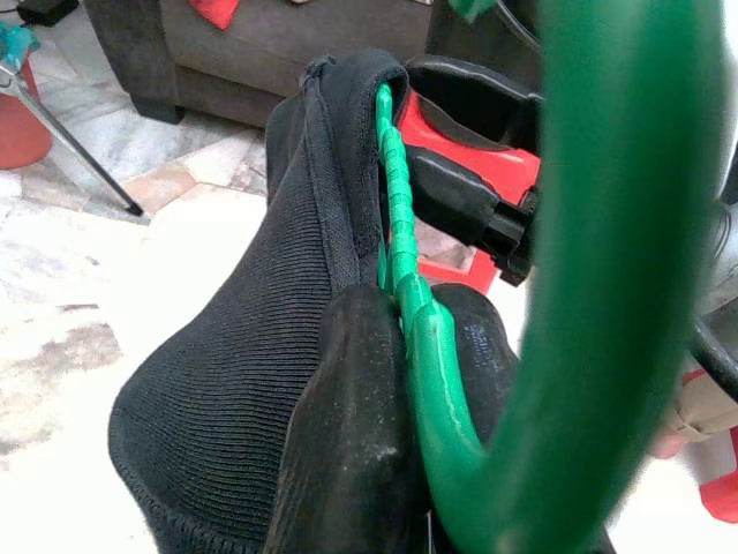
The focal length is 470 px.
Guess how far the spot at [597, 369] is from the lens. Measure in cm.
The spot at [597, 369] lies at roughly 5.2 cm from the camera.
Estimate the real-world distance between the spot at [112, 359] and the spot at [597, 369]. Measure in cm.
The Euclidean distance from the spot at [112, 359] to the spot at [597, 369] measures 94.9 cm.
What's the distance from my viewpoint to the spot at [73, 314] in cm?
Looking through the camera, the spot at [73, 314] is about 87.8 cm away.
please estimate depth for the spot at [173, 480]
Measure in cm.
The picture puts the spot at [173, 480] at a depth of 10.4 cm.
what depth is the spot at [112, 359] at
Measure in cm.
The spot at [112, 359] appears at a camera distance of 84.5 cm.
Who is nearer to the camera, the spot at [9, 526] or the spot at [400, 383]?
Looking at the spot at [9, 526] and the spot at [400, 383], the camera sits closer to the spot at [400, 383].
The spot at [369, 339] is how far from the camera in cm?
The depth at the spot at [369, 339] is 6.7 cm.
